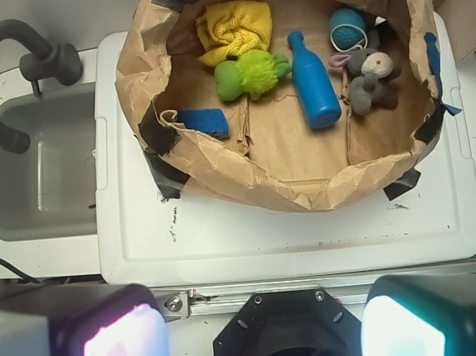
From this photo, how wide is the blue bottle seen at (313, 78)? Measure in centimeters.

3.3

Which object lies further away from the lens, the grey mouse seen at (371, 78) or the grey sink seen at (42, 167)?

grey sink

